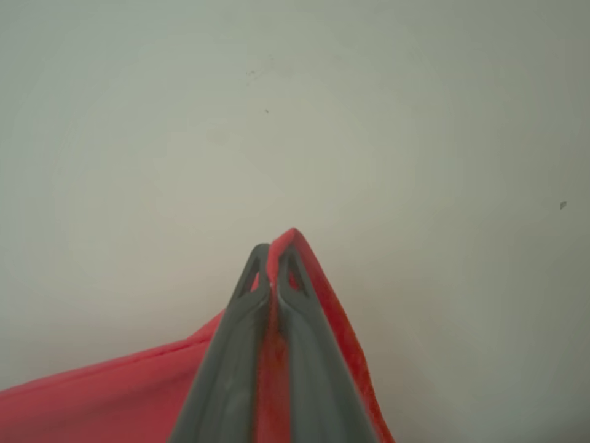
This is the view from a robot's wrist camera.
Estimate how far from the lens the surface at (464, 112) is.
24.7 centimetres
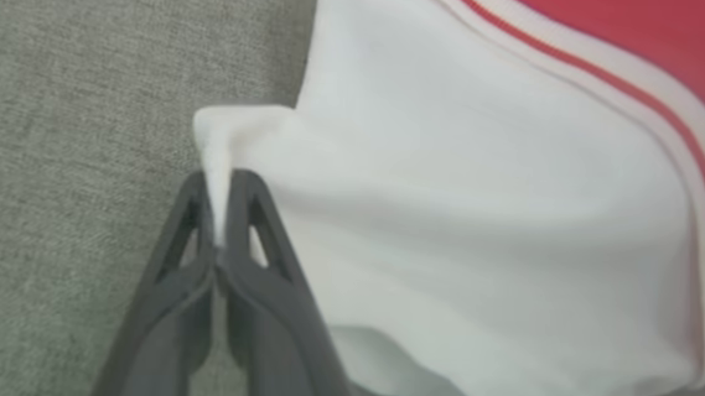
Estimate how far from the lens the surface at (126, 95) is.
14.0 centimetres
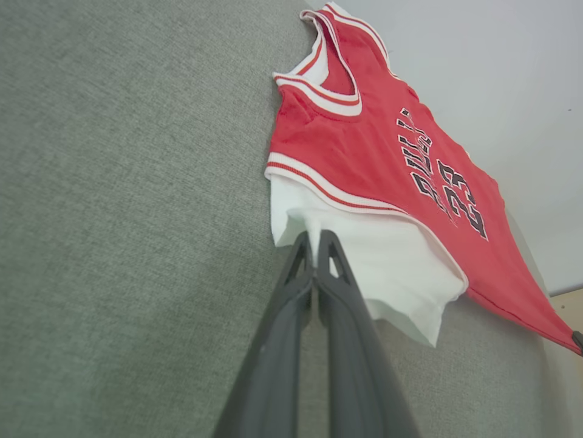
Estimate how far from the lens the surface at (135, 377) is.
10.7 centimetres
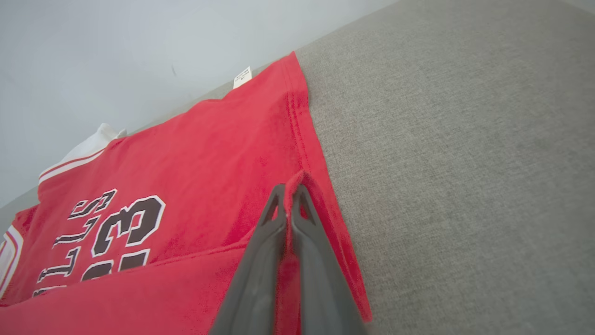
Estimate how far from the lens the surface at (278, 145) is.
17.3 centimetres
